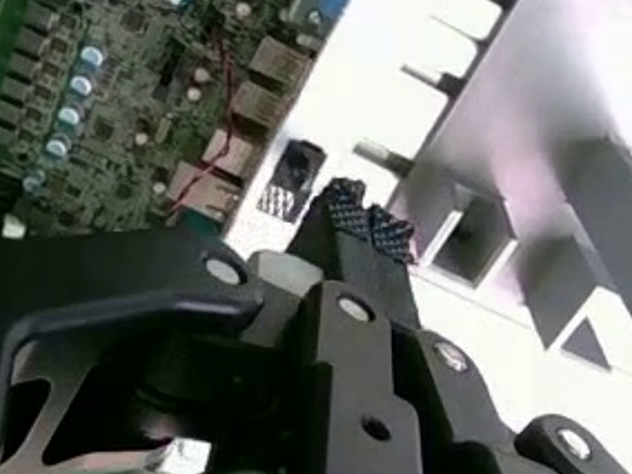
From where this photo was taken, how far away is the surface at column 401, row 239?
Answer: 16.2 centimetres
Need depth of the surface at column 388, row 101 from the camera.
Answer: 37.0 centimetres
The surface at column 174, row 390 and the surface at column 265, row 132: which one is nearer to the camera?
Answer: the surface at column 174, row 390
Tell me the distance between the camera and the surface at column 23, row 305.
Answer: 8.9 centimetres
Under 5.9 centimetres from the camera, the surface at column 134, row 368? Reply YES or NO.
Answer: NO
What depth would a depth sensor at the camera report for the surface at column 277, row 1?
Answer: 33.0 centimetres
